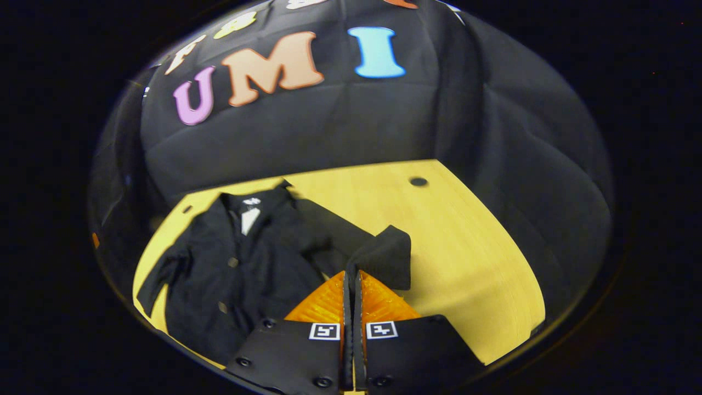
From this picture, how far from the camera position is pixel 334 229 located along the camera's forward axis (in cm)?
33.1

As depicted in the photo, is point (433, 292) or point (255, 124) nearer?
point (433, 292)

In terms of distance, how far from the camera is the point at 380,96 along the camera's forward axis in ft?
1.79

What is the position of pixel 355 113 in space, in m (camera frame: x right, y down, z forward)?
(0.031, -0.434, 0.586)

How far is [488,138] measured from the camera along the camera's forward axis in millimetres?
615

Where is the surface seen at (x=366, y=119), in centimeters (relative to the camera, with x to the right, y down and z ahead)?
(7.5, -41.2, 60.5)

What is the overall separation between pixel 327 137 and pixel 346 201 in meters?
0.36

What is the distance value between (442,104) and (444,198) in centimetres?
51.6

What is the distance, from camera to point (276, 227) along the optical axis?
340mm

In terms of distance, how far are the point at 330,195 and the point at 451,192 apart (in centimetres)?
33.4

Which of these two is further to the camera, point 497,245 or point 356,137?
point 356,137

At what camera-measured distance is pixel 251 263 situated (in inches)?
10.78

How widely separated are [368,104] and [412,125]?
0.20 m

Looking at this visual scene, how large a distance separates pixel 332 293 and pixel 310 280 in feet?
0.51

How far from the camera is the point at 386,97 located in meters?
0.55

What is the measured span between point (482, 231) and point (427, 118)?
565mm

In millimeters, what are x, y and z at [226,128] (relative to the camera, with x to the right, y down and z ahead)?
(-450, -368, 492)

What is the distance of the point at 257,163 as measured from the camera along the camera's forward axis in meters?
0.63

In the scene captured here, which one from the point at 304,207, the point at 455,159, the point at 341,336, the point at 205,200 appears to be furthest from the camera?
the point at 455,159

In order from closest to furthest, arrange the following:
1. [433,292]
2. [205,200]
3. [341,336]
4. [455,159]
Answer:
[341,336]
[433,292]
[205,200]
[455,159]

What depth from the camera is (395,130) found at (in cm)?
63.4

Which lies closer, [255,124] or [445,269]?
[445,269]

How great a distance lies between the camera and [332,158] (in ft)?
2.29
